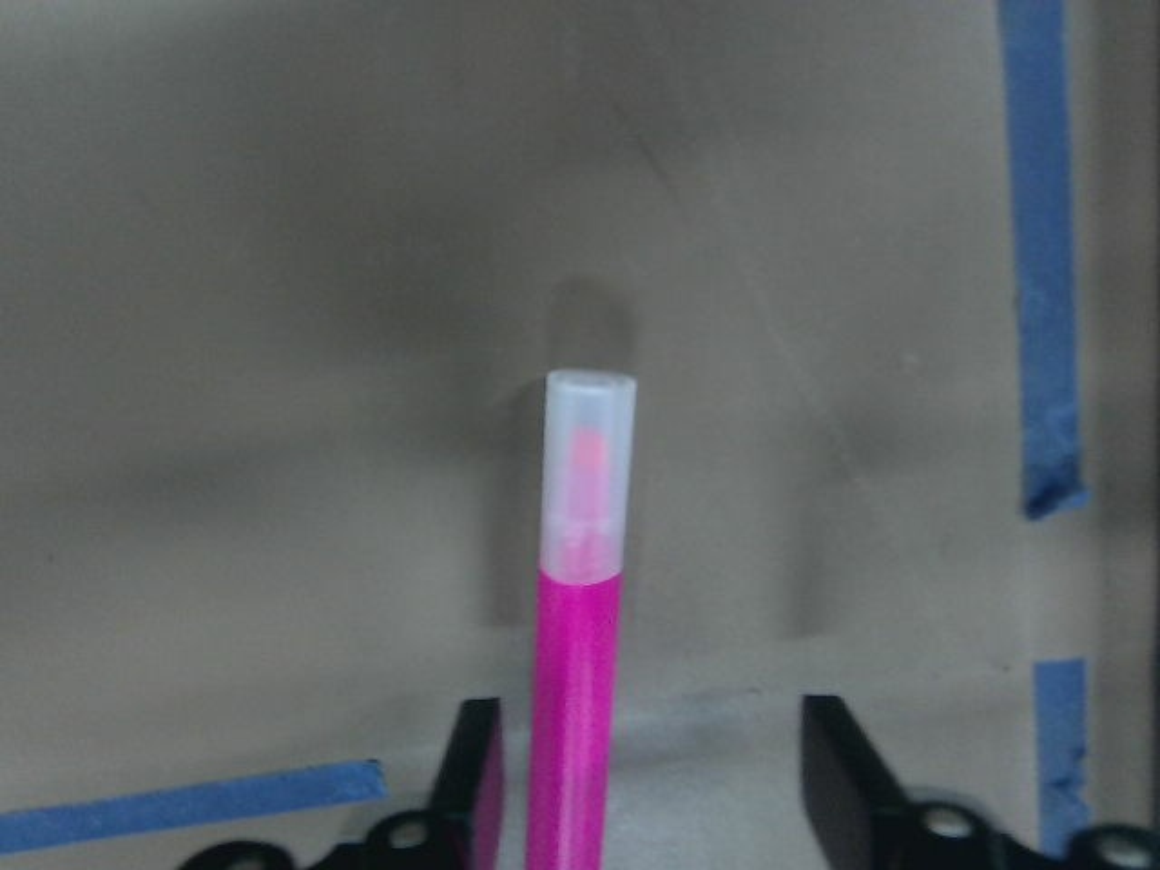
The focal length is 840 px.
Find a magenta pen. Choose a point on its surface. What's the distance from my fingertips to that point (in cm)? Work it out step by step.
Where the fingertips would meet: at (649, 739), depth ~ 16.0 cm
Magenta pen: at (589, 406), depth ~ 15.2 cm
Ahead = object depth - fingertip depth = 15.2 - 16.0 = -0.8 cm
Right of the fingertips ~ -1.1 cm
Down from the fingertips ~ -6.3 cm
Total distance = sqrt(ahead**2 + right**2 + down**2) = sqrt((-0.8)**2 + (-1.1)**2 + (-6.3)**2) = 6.4 cm
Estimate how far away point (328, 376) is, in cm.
16.4
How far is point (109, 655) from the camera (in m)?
0.181
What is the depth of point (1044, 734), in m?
0.184
